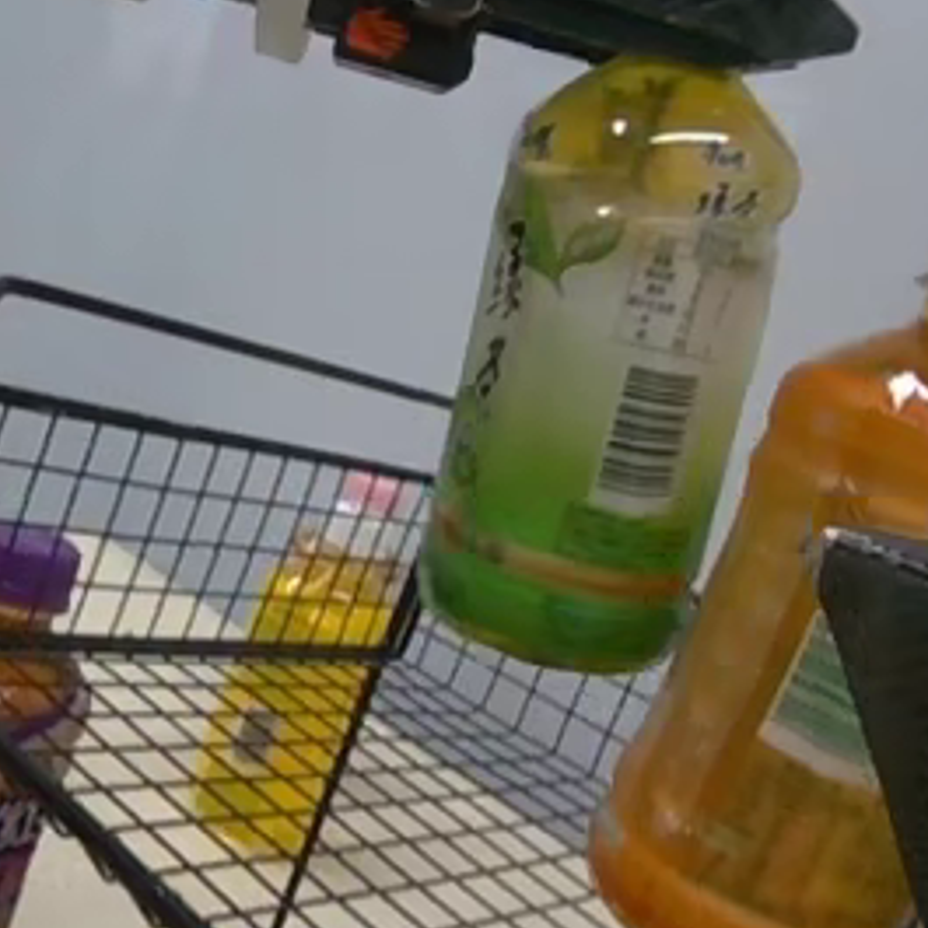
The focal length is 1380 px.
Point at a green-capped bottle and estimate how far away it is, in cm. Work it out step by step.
Position in the image: (653, 176)
Edges: (529, 660), (681, 67)
Apparent size = sqrt((681 - 529)**2 + (660 - 67)**2) = 612 px
True size ~ 12.4 cm
Distance = focal length * true size / apparent size = 1380 * 12.4 / 612 = 28.0 cm
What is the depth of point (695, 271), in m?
0.260
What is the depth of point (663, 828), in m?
0.252
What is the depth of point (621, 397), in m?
0.266
